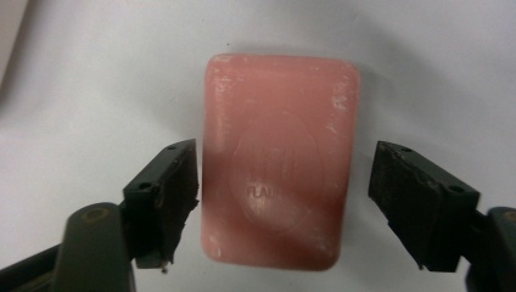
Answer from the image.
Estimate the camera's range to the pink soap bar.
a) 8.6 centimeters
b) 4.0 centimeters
a)
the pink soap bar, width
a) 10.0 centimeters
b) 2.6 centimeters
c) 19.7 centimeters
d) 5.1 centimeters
d)
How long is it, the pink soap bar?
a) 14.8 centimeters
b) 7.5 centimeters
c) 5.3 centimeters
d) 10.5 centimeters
b)
